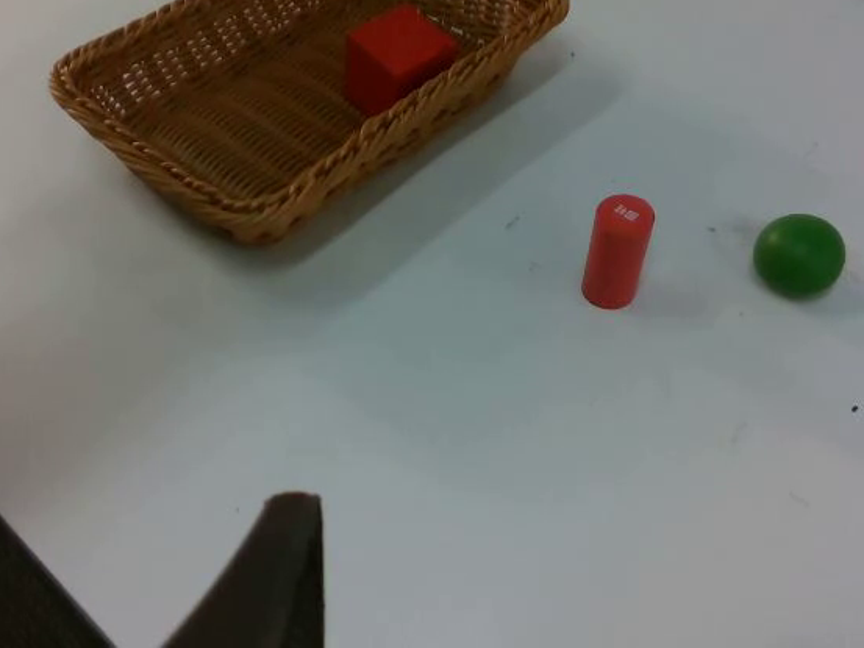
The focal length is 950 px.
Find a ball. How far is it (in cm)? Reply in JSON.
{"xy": [799, 253], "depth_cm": 49.7}
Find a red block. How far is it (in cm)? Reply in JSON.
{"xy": [397, 50], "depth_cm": 57.6}
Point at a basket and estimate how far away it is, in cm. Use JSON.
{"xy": [213, 94], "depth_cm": 64.2}
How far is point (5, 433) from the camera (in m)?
0.479
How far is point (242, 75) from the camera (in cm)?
65.4
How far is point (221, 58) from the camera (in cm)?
64.2
